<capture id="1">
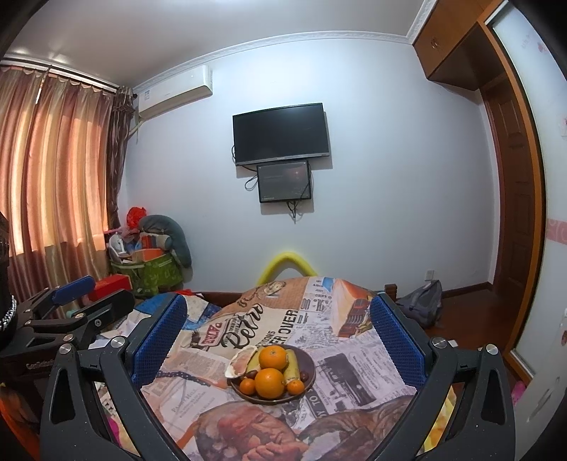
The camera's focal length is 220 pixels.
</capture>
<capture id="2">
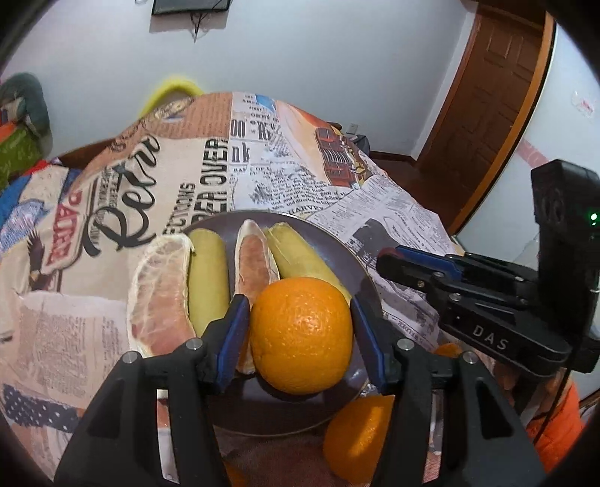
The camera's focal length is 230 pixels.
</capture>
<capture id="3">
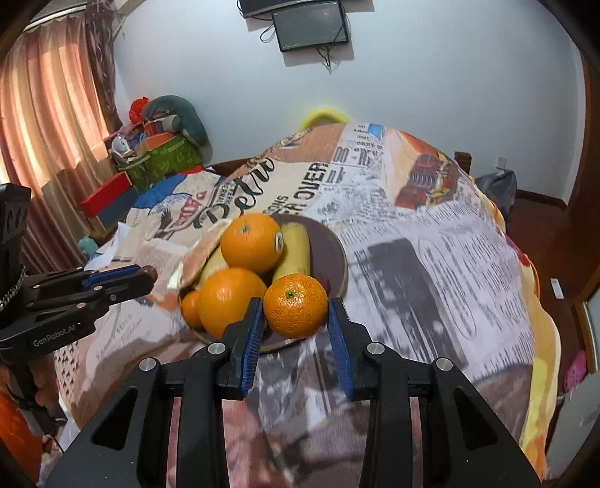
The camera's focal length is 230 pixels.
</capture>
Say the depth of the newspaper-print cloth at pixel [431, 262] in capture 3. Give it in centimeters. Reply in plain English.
It's roughly 22.9 centimetres from the lens.
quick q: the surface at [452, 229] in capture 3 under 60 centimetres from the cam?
yes
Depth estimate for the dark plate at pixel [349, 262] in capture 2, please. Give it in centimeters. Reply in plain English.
I'd estimate 20.7 centimetres.
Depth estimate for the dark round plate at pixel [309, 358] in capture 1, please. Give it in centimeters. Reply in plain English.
46.2 centimetres from the camera.
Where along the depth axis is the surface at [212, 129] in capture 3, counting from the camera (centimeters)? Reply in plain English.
The depth is 148.9 centimetres.
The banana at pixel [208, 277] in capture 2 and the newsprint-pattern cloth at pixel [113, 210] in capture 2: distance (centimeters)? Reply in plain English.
Around 19.9 centimetres.
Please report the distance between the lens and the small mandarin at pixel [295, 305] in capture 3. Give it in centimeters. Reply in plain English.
The small mandarin at pixel [295, 305] in capture 3 sits about 10.9 centimetres away.
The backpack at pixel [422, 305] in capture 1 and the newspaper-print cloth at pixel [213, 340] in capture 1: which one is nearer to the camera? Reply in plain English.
It's the newspaper-print cloth.
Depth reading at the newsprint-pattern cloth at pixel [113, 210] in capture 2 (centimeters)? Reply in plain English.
Around 21.8 centimetres.
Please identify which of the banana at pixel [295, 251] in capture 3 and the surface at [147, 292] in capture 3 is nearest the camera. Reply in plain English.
The surface at [147, 292] in capture 3 is closer.
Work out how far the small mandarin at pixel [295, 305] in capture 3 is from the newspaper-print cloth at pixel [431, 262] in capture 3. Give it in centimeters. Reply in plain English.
Approximately 19.7 centimetres.
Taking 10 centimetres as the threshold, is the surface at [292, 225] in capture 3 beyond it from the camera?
yes
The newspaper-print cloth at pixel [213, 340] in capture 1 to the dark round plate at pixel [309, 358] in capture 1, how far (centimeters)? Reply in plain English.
Somewhere around 28.5 centimetres.
